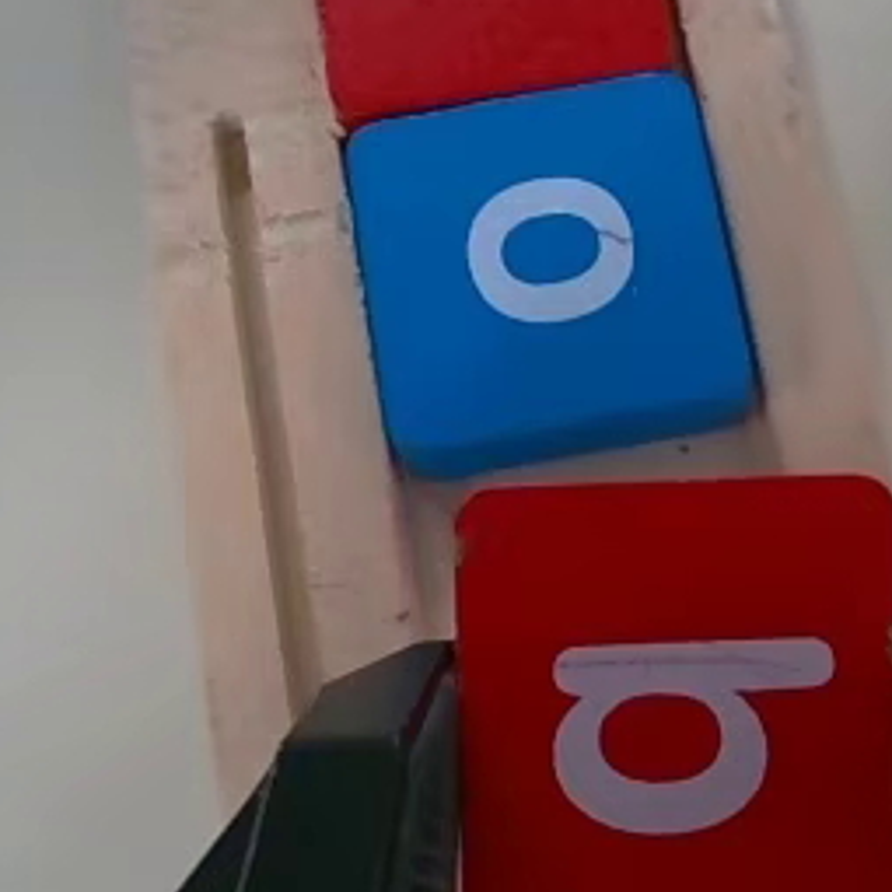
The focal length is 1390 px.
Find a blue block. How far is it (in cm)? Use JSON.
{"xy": [550, 288], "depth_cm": 12.1}
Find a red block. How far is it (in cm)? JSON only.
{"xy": [676, 652], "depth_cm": 9.7}
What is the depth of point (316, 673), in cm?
11.9
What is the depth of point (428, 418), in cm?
12.0
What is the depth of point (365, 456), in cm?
12.3
